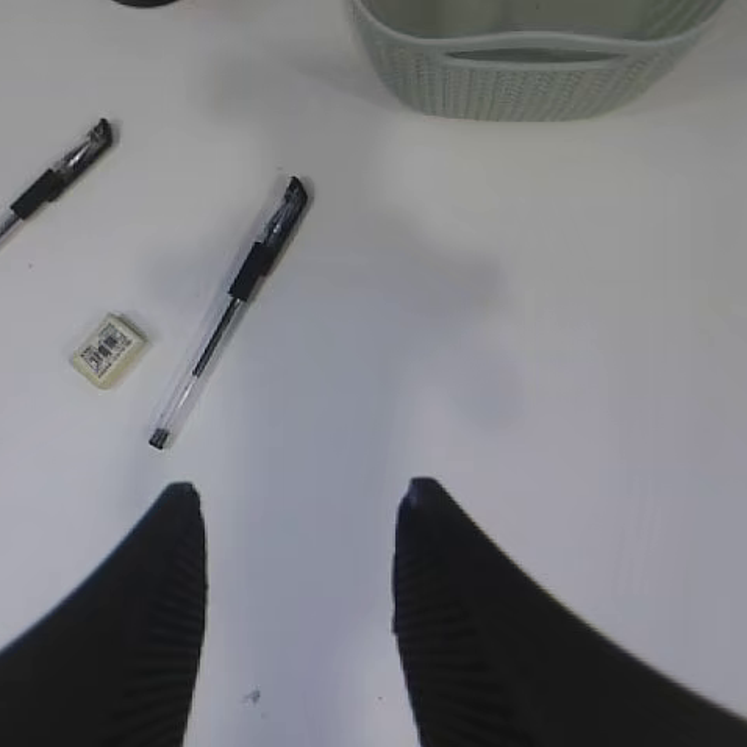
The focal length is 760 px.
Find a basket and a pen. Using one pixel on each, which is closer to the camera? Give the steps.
Basket: pixel (466, 58), depth ≈ 30.4 cm
Pen: pixel (53, 183), depth ≈ 40.1 cm
Compare the depths: 30.4 < 40.1
Closer to the camera: basket
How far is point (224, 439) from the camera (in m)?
0.371
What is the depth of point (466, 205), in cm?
37.6
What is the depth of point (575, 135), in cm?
37.3
